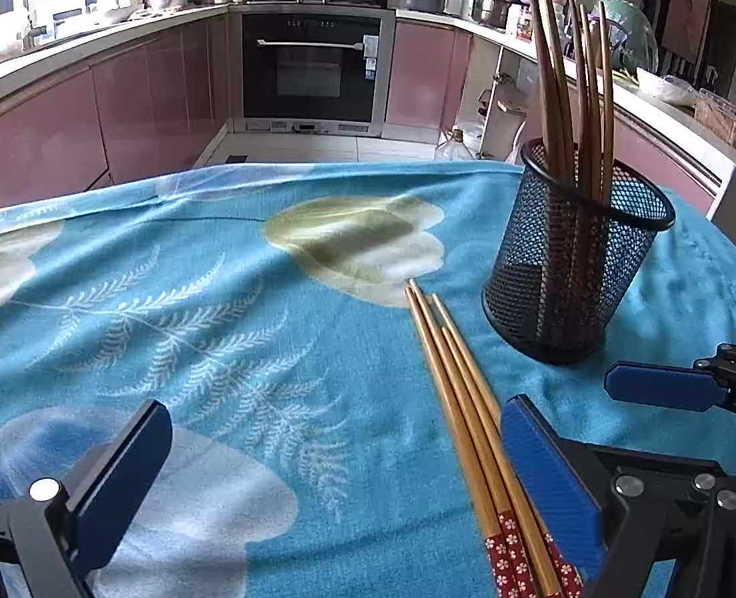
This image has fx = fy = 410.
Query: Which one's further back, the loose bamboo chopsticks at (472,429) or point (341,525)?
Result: the loose bamboo chopsticks at (472,429)
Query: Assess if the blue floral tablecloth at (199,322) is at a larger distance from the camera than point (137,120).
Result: no
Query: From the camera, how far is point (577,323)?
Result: around 19.4 centimeters
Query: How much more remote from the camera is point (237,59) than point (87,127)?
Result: around 112.7 centimeters
